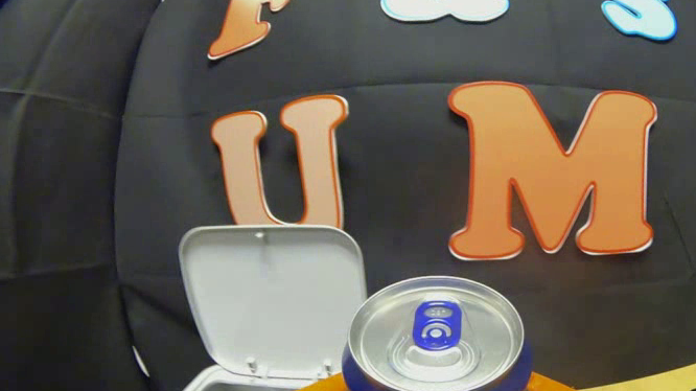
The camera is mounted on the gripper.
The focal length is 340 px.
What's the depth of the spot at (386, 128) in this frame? It's about 22.8 inches away.
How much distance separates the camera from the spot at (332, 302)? 14.3 inches.
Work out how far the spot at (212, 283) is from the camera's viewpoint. Somewhere near 14.3 inches.
